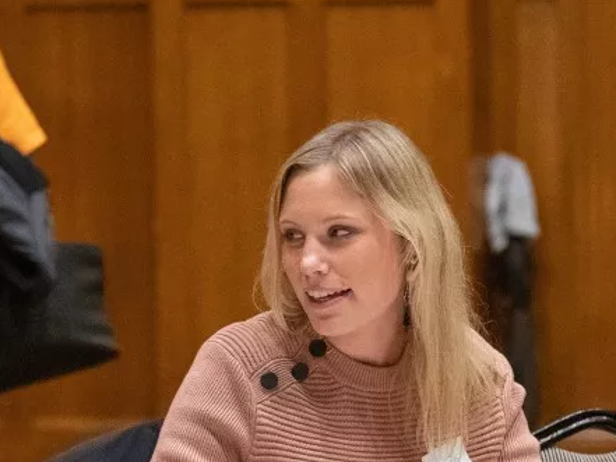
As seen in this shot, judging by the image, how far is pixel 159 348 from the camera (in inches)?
436

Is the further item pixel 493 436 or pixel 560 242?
pixel 560 242

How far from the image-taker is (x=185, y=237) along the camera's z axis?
35.9 feet

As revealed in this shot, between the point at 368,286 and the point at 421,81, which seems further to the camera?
the point at 421,81

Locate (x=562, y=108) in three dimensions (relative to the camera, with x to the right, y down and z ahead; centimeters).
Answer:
(75, -36, 1071)

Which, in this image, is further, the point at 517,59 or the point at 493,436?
the point at 517,59

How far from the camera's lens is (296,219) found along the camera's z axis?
5024 millimetres

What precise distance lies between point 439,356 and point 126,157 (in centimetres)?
621

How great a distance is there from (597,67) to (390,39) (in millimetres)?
628

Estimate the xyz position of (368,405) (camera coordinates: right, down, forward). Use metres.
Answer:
(0.08, 0.24, 5.03)

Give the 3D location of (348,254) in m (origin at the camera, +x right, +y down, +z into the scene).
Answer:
(0.06, 0.03, 4.96)

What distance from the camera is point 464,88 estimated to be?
1058cm

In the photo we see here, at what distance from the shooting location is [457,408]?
5.01 m

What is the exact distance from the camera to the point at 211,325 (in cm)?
1100

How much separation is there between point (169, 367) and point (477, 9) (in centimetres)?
146

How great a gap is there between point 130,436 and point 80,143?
5699 millimetres

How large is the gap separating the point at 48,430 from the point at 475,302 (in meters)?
5.58

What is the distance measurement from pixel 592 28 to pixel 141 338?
1840mm

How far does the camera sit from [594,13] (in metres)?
10.5

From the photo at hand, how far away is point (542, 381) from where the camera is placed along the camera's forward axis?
36.1 ft

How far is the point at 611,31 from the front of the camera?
10444 mm
